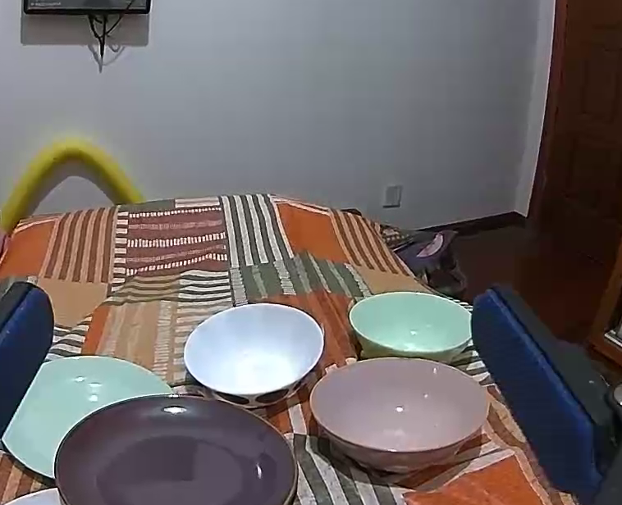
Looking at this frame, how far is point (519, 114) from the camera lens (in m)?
2.327

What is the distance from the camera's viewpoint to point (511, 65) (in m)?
2.177

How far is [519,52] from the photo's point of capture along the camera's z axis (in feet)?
7.136

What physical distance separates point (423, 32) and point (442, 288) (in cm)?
102.2

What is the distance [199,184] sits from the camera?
172.4 cm

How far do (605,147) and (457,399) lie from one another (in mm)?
2009

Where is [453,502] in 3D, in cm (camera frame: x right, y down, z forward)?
(11.8, 21.0, 36.8)

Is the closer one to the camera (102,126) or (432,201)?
(102,126)

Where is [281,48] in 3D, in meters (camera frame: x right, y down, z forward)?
(-0.096, -0.702, 1.645)

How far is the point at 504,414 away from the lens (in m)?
0.460

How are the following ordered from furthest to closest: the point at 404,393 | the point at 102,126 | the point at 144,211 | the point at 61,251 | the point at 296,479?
1. the point at 102,126
2. the point at 144,211
3. the point at 61,251
4. the point at 404,393
5. the point at 296,479

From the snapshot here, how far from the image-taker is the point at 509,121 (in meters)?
2.312

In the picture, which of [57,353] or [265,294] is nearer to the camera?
[57,353]

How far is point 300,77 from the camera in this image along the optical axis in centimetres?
172.1

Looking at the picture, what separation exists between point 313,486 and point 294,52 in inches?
61.72

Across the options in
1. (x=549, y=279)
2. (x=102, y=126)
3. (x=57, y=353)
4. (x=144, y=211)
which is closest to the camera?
(x=57, y=353)

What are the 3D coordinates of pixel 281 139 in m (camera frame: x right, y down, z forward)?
(-0.107, -0.407, 1.791)

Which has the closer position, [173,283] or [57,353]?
[57,353]

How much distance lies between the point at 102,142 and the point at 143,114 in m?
0.163

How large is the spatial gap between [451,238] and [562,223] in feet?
2.900

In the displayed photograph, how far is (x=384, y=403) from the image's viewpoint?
0.482 meters

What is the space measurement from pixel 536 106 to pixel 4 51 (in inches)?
92.67

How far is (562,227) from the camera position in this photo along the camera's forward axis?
228.1 cm
